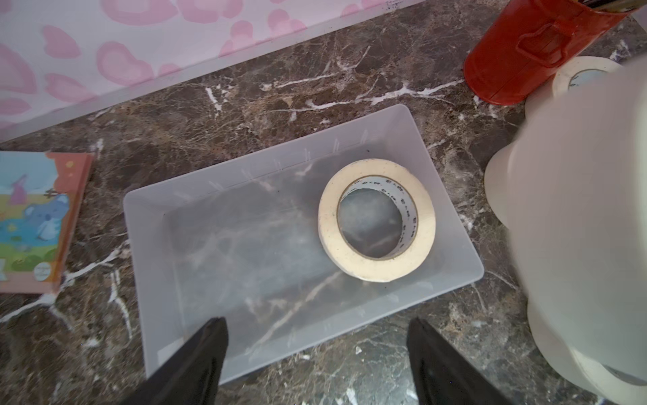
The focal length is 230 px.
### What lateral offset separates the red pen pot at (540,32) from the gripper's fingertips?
Right by 21.3 centimeters

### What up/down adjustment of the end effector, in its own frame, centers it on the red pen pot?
Up by 12.5 centimeters

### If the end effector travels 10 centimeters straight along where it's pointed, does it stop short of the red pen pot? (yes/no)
Yes

